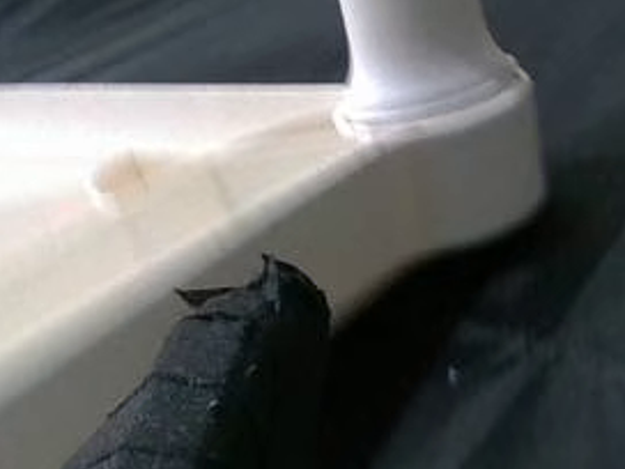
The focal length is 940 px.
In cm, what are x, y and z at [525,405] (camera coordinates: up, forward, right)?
(-3.9, 21.1, 4.9)

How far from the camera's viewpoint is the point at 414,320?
251 mm

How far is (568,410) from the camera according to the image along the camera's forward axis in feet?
0.67

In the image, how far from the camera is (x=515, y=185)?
0.811 feet

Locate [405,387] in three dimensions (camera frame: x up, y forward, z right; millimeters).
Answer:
(-38, 234, 24)

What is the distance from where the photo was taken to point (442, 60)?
237mm

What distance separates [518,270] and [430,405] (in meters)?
0.05

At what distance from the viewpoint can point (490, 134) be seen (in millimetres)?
239

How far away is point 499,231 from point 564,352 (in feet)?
0.15

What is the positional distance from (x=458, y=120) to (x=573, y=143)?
0.06m

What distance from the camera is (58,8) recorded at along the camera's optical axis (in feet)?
2.52

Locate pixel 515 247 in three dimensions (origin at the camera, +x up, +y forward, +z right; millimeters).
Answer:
(-4, 255, 56)

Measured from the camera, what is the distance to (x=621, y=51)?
30.9cm

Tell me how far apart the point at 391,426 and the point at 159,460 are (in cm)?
16.2

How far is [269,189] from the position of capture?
236 mm

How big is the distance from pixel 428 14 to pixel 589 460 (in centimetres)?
11.5

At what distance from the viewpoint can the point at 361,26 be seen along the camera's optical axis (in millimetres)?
238

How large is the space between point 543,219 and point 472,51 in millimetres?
53
